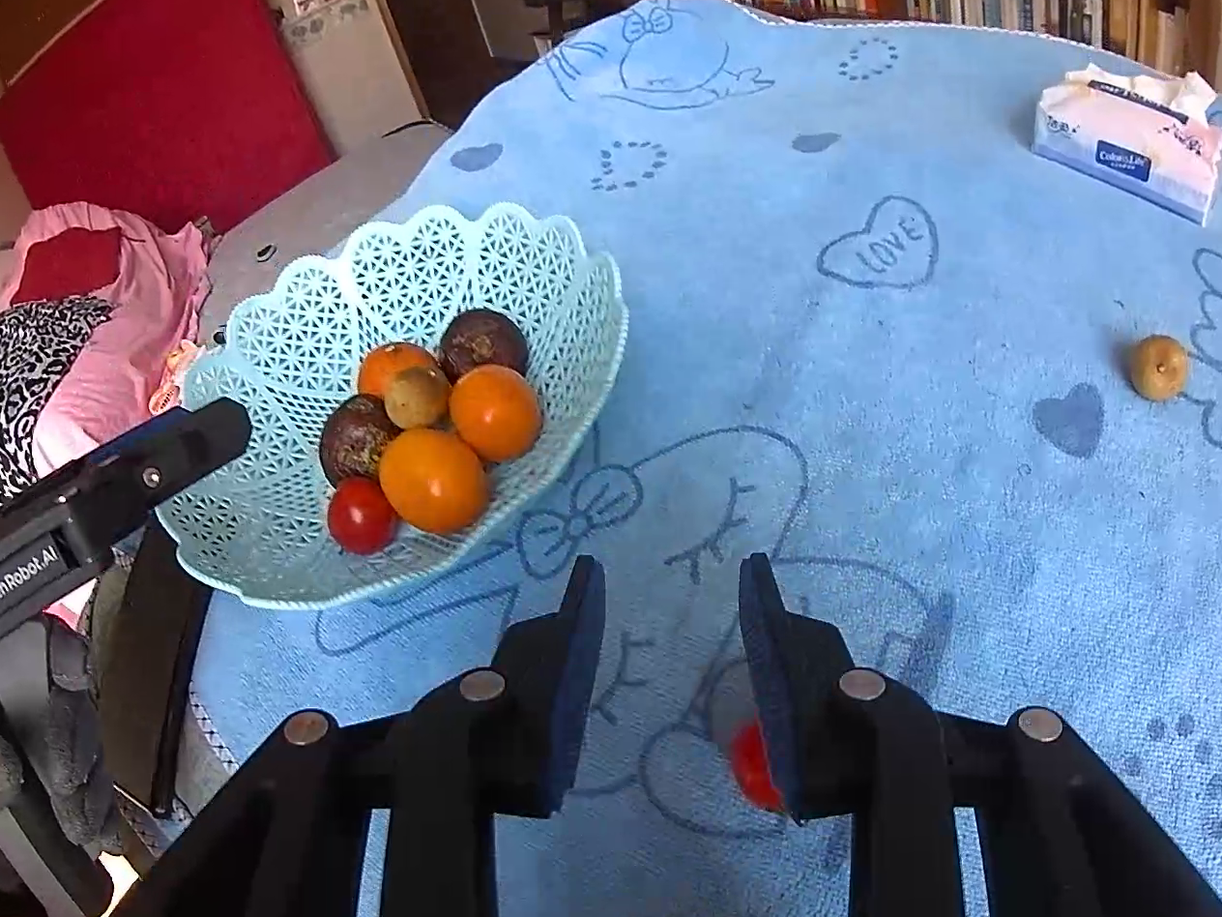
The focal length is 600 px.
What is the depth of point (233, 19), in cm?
189.2
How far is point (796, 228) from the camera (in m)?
0.297
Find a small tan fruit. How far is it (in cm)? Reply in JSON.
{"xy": [1157, 369], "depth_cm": 17.3}
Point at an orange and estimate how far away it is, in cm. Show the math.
Location: (496, 417)
Endpoints: (456, 432), (533, 393)
Size in the image = sqrt((533 - 456)^2 + (432 - 393)^2) = 86 px
Actual size ≈ 3.3 cm
Distance = focal length * actual size / size in the image = 600 * 3.3 / 86 = 23.0 cm
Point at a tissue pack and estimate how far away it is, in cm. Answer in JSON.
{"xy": [1141, 133], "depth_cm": 23.8}
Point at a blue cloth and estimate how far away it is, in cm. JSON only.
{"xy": [883, 312], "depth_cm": 24.6}
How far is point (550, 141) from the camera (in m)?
0.371
